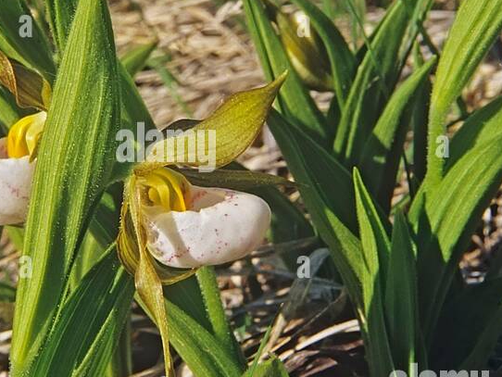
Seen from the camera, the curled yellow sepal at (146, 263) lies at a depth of 280 mm.
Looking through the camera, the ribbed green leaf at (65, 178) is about 274 mm away.
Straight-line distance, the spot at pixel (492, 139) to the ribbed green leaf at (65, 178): 87 mm.
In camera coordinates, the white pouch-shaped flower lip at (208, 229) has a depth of 278 mm.
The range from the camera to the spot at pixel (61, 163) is 273 mm.
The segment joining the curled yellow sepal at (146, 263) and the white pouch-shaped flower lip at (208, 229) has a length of 12 mm.
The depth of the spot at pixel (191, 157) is 274 mm.
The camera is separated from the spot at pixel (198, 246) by 278 mm.
